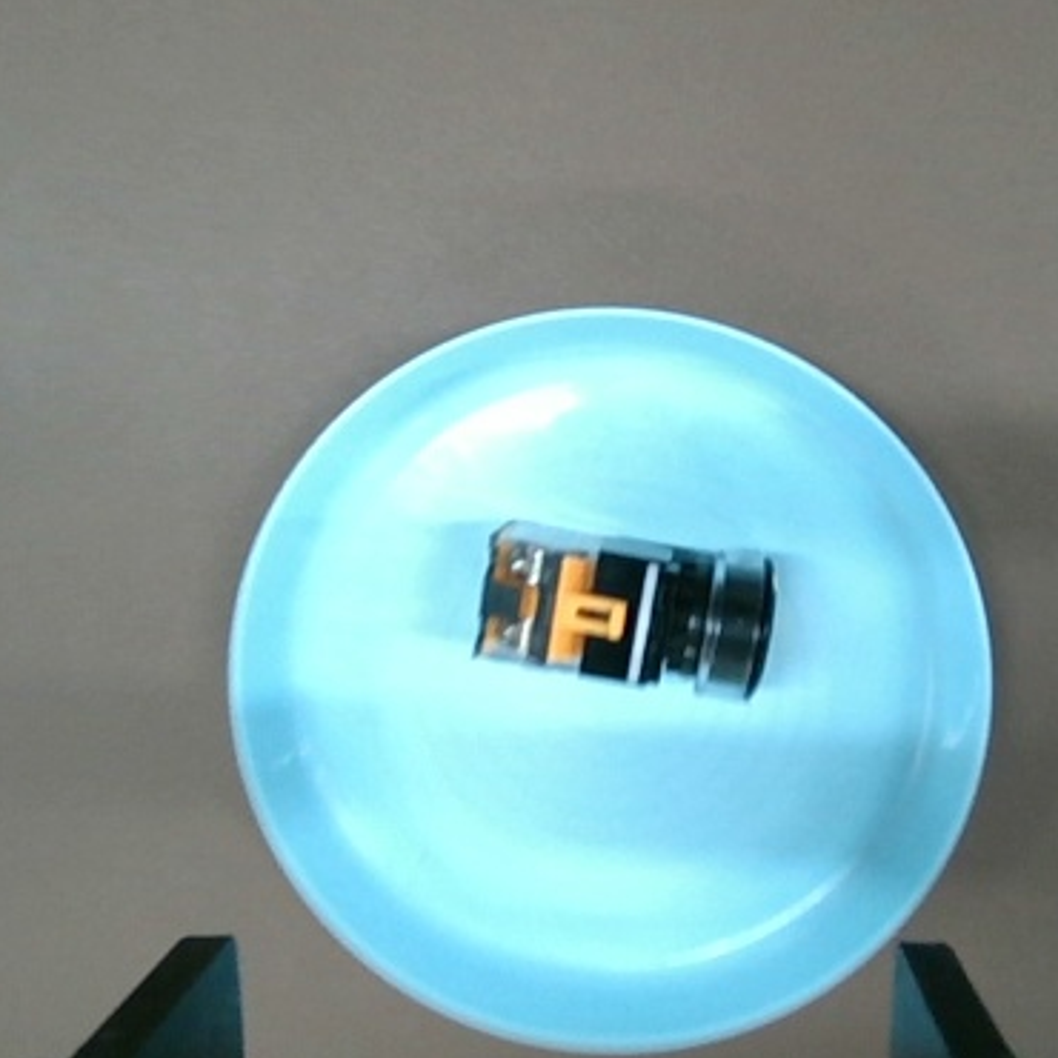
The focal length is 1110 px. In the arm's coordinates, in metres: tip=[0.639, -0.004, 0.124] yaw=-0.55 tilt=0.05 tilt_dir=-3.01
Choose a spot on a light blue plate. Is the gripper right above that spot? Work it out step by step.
Light blue plate: at (579, 859)
Where the gripper would land: (613, 768)
Offset right in the image ≈ -0.010 m
Offset up in the image ≈ -0.025 m
Image right, in the arm's axes = (cos(yaw), sin(yaw)) = (cos(-0.55), sin(-0.55)) = (0.853, -0.523)
Image up, in the arm's axes = (-sin(yaw), cos(yaw)) = (0.523, 0.853)
Move = offset right × image right + offset up × image up = -0.010 × (0.853, -0.523) + (-0.025) × (0.523, 0.853) = (-0.022, -0.016) m
New position = tip + move = (0.639, -0.004) + (-0.022, -0.016) = (0.617, -0.020) m
Distance to move = √((-0.022)² + (-0.016)²) = 0.027 m
Lined up (within 0.02 m)? 0.027 ≥ 0.02, so no
